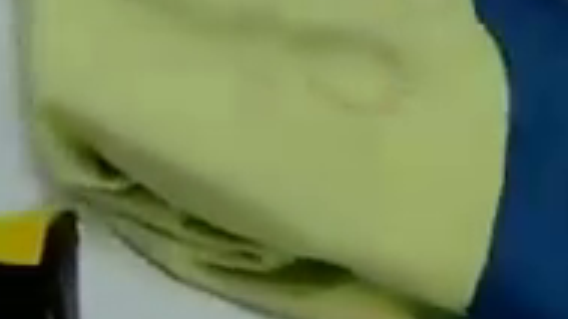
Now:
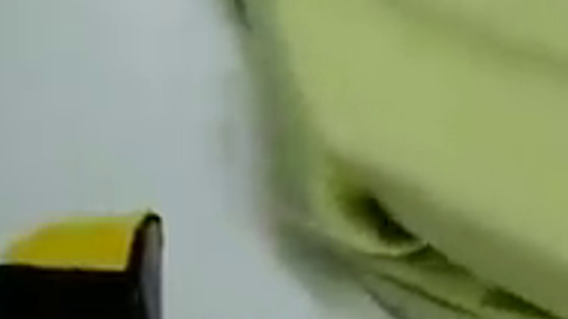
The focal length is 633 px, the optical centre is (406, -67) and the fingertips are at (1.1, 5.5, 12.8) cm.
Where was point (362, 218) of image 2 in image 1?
[86, 163]
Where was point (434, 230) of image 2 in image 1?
[146, 174]
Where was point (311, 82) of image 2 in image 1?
[59, 69]
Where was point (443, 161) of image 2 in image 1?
[165, 124]
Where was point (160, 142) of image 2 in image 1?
out of view
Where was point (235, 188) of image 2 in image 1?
[18, 160]
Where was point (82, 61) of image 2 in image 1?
out of view
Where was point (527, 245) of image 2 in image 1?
[224, 184]
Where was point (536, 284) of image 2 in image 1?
[225, 213]
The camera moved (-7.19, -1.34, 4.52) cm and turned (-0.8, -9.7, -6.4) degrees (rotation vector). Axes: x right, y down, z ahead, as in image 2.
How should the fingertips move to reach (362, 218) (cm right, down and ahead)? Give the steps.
Same point in image 1: (86, 163)
Lens distortion: too large to triangulate
Depth by eye ≈ 15.9 cm
Right of the camera ≈ -1.2 cm
Down from the camera ≈ 7.7 cm
Offset = (right, down, depth) − fingertips = (-1.2, 7.7, 15.9) − (1.1, 5.5, 12.8) = (-2.3, 2.2, 3.1) cm
Between the fingers? no
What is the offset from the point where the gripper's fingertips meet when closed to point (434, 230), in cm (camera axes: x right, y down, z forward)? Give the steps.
Same point in image 1: (146, 174)
Lens distortion: too large to triangulate
Depth by eye ≈ 15.3 cm
Right of the camera ≈ 0.7 cm
Down from the camera ≈ 7.8 cm
Offset = (right, down, depth) − fingertips = (0.7, 7.8, 15.3) − (1.1, 5.5, 12.8) = (-0.4, 2.3, 2.5) cm
Between the fingers? no
